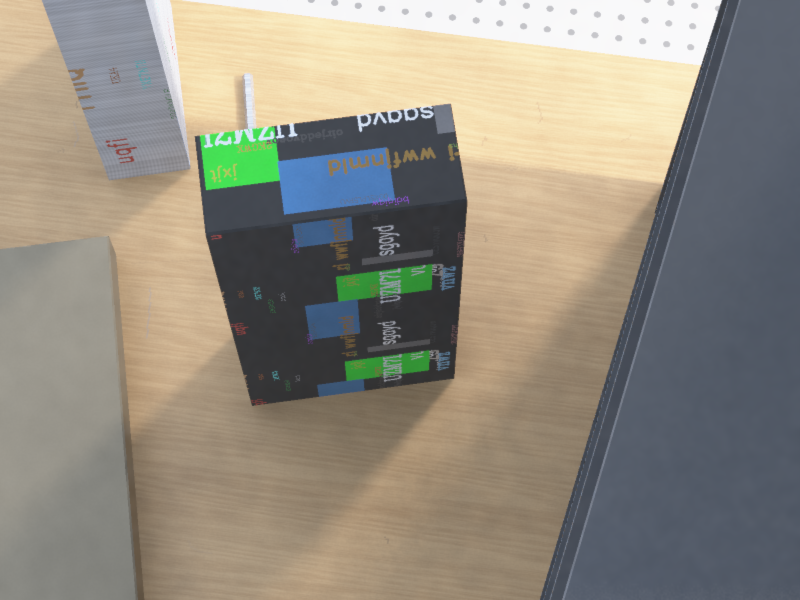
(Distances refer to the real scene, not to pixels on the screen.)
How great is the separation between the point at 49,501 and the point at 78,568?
0.03 m

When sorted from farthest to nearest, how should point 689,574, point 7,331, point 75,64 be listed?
point 7,331
point 75,64
point 689,574

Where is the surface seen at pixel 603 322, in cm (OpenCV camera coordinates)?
(9.1, 1.0, 79.1)

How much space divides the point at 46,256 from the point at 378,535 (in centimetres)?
19.0

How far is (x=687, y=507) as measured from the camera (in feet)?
0.93

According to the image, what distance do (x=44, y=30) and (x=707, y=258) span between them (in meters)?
0.60

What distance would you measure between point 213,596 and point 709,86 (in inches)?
14.30

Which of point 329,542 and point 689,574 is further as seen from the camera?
point 329,542

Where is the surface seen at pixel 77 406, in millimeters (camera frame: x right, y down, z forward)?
(-137, 45, 754)

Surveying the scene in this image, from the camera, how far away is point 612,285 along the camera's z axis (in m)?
0.80

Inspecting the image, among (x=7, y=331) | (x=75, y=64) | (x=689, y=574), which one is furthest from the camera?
(x=7, y=331)

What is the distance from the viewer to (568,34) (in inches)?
64.52

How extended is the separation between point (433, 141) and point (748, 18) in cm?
30.0

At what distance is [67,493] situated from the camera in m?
0.74

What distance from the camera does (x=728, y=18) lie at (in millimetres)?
486

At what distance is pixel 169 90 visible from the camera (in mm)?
746

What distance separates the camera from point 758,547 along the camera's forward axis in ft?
0.92

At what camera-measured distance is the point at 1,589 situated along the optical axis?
28.58 inches

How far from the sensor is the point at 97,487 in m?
0.74

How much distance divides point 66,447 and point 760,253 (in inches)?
19.56

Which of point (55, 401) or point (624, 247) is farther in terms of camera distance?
point (624, 247)

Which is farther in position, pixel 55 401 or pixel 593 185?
pixel 593 185

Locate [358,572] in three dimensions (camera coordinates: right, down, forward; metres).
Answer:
(-0.018, 0.115, 0.751)
